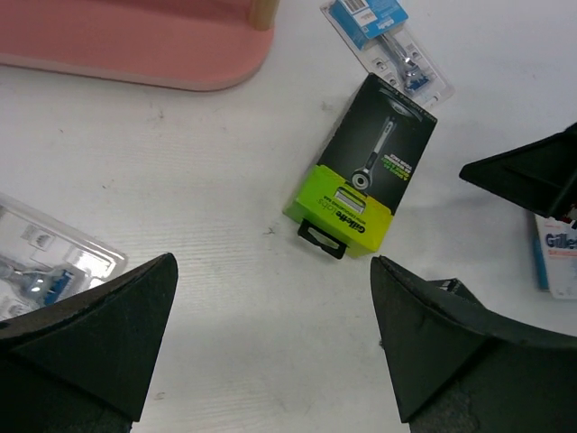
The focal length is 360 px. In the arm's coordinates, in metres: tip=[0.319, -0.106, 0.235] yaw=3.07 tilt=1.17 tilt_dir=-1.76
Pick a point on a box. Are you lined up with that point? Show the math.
Box: at (343, 207)
Where the gripper would land if lowered straight down: (224, 292)
Error right in the picture ~ 0.106 m
Error up in the picture ~ 0.084 m
Picture right, in the arm's axes = (cos(yaw), sin(yaw)) = (cos(3.07), sin(3.07)) = (-0.997, 0.072)
Picture up, in the arm's axes = (-sin(yaw), cos(yaw)) = (-0.072, -0.997)
Move = error right * picture right + error up * picture up = 0.106 * (-0.997, 0.072) + 0.084 * (-0.072, -0.997) = (-0.112, -0.076) m
Target = tip + move = (0.319, -0.106) + (-0.112, -0.076) = (0.207, -0.182) m
Length of the move = sqrt((-0.112)**2 + (-0.076)**2) = 0.135 m
Lined up (within 0.02 m)? 0.135 >= 0.02, so no
